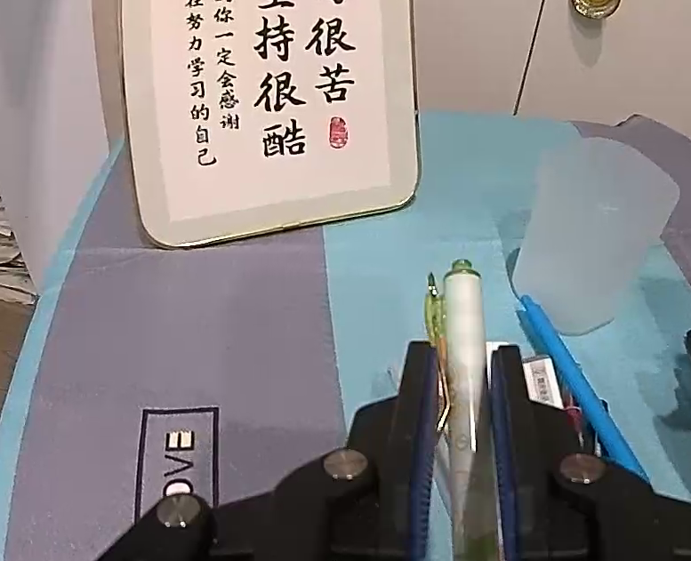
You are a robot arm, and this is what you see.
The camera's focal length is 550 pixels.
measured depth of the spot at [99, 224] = 35 centimeters
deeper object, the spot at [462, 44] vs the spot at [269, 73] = the spot at [462, 44]
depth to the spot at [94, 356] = 27 centimeters
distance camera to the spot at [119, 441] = 24 centimeters
